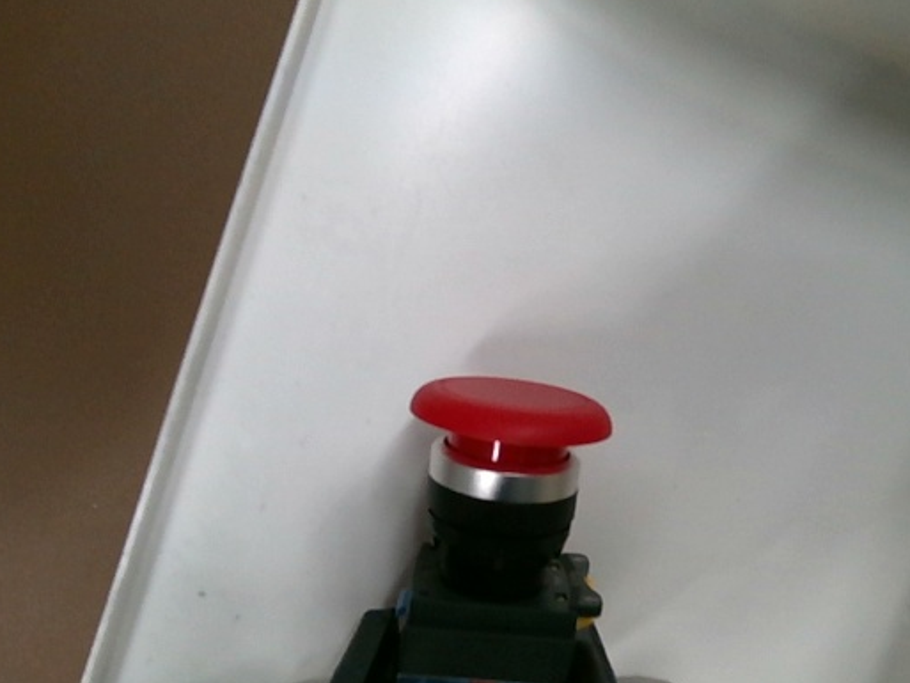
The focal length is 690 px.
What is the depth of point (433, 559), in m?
0.139
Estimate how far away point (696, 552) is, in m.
0.169
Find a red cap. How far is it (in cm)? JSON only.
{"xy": [506, 423], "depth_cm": 11.7}
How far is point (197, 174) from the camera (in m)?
0.278
